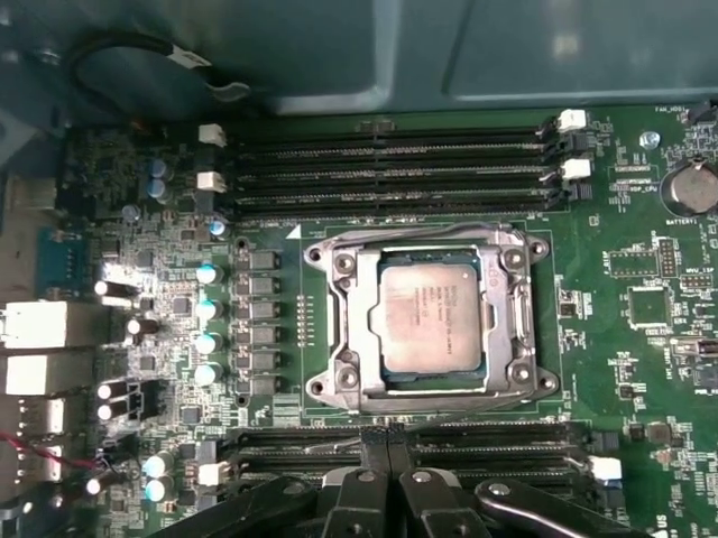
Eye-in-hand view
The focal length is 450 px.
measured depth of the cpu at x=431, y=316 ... 17.9 cm
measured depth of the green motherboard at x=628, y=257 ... 18.7 cm
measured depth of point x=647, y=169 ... 19.1 cm
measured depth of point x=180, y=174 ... 19.7 cm
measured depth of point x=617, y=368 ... 18.2 cm
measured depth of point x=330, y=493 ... 10.8 cm
